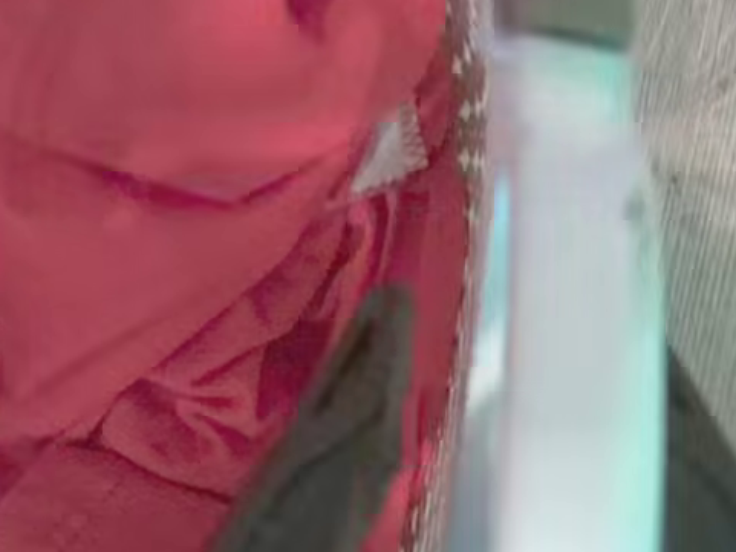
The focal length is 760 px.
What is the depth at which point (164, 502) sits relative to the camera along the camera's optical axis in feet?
0.606

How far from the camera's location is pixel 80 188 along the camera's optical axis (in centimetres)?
15.4

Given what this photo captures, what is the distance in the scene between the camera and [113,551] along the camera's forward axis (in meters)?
0.180

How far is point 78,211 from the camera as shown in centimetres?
15.3

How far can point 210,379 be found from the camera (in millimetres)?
179

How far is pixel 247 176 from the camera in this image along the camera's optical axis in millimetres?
152

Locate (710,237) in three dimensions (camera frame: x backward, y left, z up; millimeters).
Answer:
(-197, -94, 10)

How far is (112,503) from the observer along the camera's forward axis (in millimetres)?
183

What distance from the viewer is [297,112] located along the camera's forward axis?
0.146m

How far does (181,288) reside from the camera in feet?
0.533
